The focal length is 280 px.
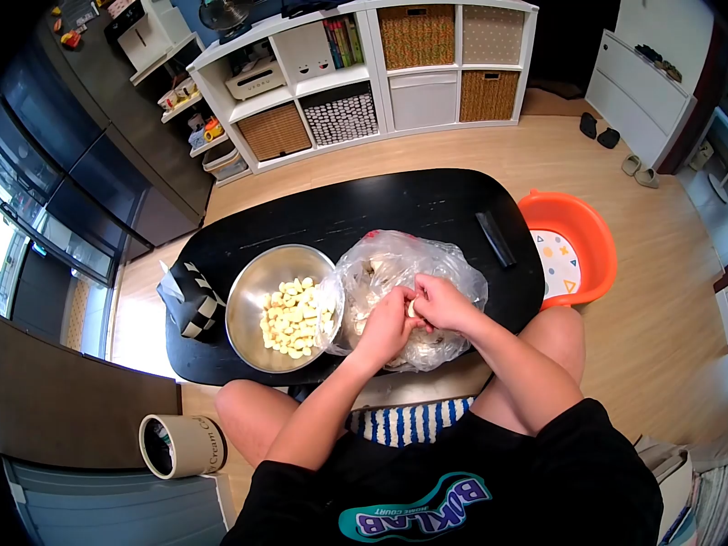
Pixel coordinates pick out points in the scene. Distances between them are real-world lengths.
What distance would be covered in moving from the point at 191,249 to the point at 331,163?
0.85m

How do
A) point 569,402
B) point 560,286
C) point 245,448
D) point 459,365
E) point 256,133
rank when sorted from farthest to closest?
point 256,133
point 459,365
point 560,286
point 245,448
point 569,402

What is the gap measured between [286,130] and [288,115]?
0.340ft

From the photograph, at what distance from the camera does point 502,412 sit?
37.9cm

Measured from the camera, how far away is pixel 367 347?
1.328ft

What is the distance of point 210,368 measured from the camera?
56.2 cm

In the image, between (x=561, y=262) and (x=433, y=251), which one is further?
(x=561, y=262)

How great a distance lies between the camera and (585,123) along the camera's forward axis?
3.933ft

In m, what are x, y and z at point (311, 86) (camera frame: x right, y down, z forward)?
(-0.257, -0.876, 1.087)

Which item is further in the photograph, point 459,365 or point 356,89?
point 356,89

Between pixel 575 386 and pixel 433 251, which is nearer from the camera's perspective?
pixel 575 386

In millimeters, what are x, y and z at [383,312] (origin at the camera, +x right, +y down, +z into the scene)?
(29, 59, 420)

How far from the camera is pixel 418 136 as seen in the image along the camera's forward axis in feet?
4.28

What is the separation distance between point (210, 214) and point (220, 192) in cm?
18.2

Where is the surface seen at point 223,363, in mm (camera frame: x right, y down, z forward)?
(-329, 206, 566)

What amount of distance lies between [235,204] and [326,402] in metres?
1.30

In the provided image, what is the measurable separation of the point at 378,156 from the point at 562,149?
3.425 ft

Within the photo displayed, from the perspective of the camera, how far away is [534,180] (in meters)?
1.08

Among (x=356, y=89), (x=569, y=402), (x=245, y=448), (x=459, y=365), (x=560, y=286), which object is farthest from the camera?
(x=356, y=89)

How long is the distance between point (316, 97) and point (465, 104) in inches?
29.19

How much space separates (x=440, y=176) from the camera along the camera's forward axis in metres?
0.66

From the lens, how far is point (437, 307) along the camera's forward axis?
39.8 centimetres

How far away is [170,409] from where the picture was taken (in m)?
0.87
